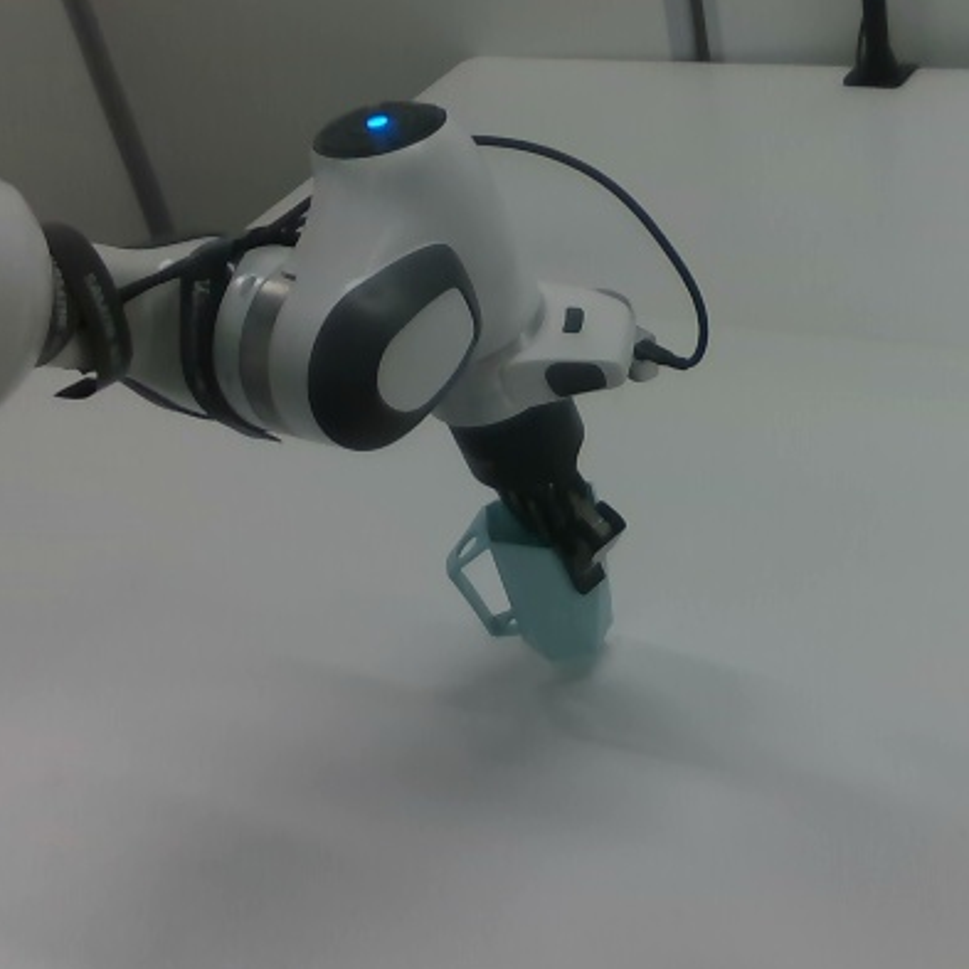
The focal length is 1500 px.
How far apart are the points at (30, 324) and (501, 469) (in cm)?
34.9
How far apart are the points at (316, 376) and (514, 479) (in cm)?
19.4
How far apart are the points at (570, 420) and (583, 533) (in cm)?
6.8
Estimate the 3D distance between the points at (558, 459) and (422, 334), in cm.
16.9
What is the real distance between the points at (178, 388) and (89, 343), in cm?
5.4
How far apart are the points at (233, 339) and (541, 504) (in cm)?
24.3
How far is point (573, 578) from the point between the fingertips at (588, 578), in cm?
1.8
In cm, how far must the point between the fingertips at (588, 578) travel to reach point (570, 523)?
6.9
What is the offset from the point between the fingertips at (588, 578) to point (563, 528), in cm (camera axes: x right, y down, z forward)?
-1.3, -3.7, -5.8
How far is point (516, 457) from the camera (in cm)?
85.9
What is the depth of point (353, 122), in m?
0.758
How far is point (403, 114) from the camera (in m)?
0.753
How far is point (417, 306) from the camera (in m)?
0.720
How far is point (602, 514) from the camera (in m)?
0.903
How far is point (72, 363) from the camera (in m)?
0.715
